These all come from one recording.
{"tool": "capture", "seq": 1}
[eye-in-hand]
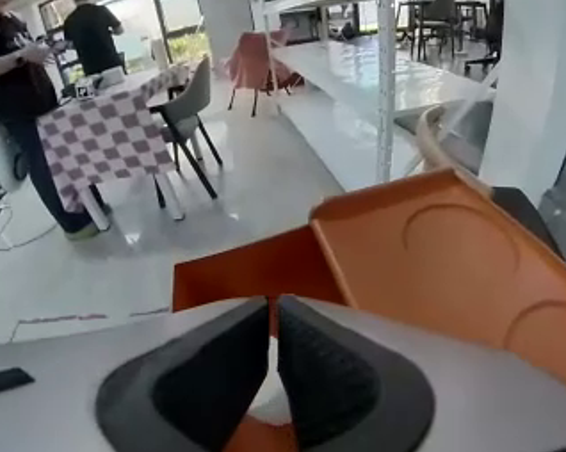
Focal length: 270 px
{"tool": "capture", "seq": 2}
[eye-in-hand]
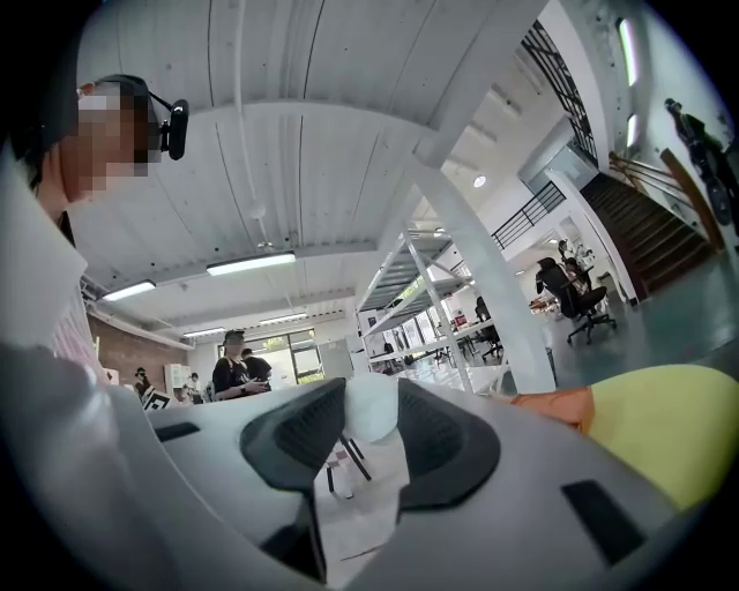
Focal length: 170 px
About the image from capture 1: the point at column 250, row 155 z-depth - 2.11 m
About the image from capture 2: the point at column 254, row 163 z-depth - 1.32 m
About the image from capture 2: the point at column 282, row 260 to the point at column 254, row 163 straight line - 1.30 m
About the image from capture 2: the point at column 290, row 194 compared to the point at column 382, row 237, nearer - The point at column 290, row 194
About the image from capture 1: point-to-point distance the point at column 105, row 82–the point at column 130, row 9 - 4.79 m
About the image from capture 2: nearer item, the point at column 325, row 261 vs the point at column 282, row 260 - The point at column 282, row 260
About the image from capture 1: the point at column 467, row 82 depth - 0.97 m
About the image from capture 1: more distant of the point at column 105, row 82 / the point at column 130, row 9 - The point at column 130, row 9
